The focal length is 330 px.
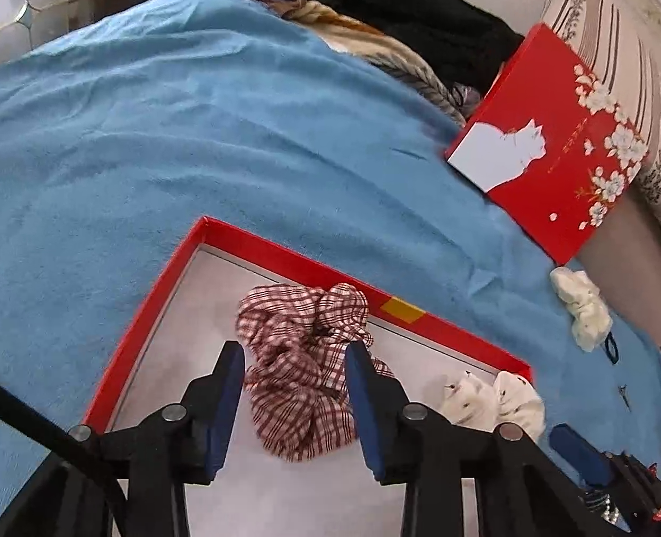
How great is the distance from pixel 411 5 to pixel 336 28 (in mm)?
158

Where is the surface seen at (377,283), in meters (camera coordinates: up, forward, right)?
(-0.010, 0.218, 0.032)

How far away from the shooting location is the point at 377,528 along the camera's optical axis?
0.13 metres

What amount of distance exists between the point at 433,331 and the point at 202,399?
15.6 cm

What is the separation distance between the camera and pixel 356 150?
0.29 m

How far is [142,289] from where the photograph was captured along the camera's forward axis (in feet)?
0.50

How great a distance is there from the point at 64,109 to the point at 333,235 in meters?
0.25

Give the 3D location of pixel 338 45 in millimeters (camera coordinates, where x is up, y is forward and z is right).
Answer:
(320, 391, 20)

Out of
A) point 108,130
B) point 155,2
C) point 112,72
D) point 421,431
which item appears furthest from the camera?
point 155,2

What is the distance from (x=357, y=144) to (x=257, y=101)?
10.5cm

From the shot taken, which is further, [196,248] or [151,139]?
[151,139]

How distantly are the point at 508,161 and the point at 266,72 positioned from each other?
29.7 cm

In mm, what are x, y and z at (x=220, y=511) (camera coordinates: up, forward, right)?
(-111, 111, -47)

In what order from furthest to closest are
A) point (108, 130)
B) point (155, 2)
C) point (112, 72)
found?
point (155, 2) > point (112, 72) > point (108, 130)

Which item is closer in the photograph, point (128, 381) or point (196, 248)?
point (128, 381)

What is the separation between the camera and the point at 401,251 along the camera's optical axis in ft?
0.80

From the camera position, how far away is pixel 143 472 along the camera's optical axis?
5.2 cm

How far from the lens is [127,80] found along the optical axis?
227 mm

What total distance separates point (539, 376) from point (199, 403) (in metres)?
0.29

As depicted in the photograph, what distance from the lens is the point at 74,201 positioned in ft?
0.51

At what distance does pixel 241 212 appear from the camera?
203mm

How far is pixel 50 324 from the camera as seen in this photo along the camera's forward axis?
0.12 meters

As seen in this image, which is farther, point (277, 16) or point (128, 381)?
point (277, 16)
